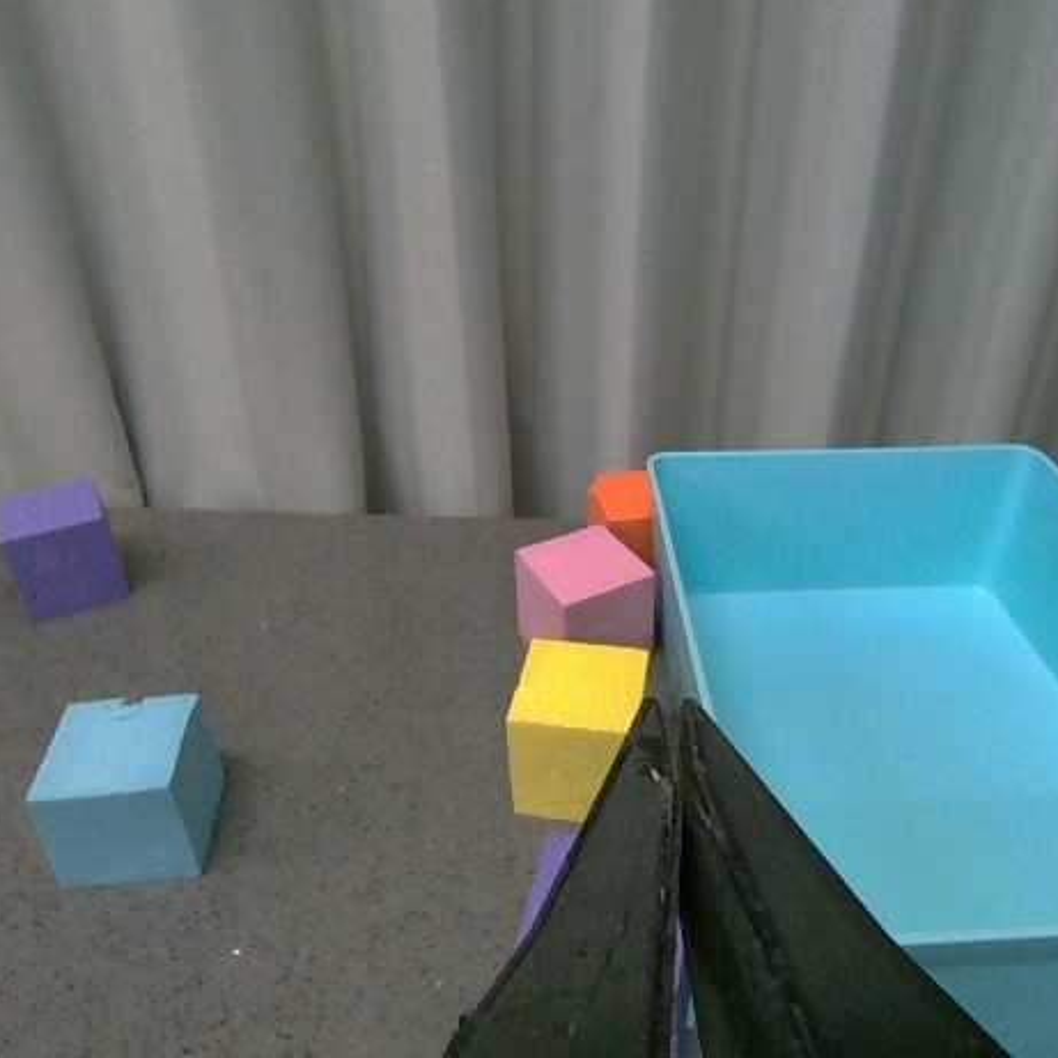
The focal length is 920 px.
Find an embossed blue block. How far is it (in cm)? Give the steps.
Pixel: (127, 783)
Opposite edges: (27, 799), (222, 782)
Size in pixels = sqrt((222 - 27)^2 + (799 - 782)^2) = 196 px
Real size: about 8.6 cm
Depth = focal length * real size / size in pixels = 920 * 8.6 / 196 = 40.4 cm
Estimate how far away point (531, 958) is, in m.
0.06
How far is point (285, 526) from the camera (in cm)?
66.8
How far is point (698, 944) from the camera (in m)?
0.08
